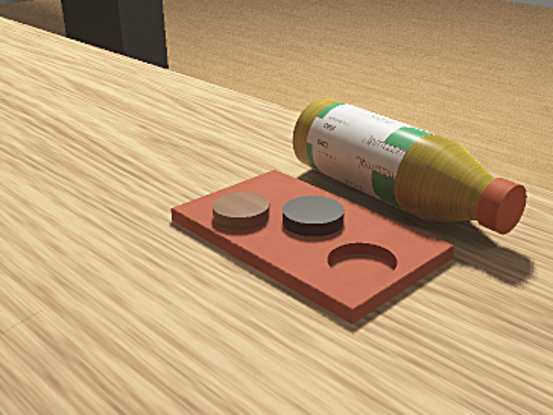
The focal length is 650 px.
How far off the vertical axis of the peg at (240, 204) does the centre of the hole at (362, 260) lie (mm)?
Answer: 85 millimetres.
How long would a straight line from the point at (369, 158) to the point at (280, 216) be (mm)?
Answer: 67 millimetres.
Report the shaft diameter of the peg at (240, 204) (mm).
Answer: 34 millimetres.
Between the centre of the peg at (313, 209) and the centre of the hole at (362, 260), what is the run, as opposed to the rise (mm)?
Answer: 51 millimetres.
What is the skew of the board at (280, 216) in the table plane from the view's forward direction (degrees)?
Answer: 42 degrees.
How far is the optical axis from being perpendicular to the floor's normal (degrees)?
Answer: 27 degrees.
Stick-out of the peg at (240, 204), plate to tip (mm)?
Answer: 8 millimetres.
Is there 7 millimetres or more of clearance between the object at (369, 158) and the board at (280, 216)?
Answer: Yep.
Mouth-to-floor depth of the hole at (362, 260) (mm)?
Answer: 7 millimetres.
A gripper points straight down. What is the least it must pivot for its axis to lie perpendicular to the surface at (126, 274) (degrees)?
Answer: 0 degrees.
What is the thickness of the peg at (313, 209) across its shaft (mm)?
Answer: 37 millimetres.
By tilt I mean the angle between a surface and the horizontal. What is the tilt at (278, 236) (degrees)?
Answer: 1 degree.
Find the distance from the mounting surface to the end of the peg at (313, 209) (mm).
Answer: 8 millimetres.
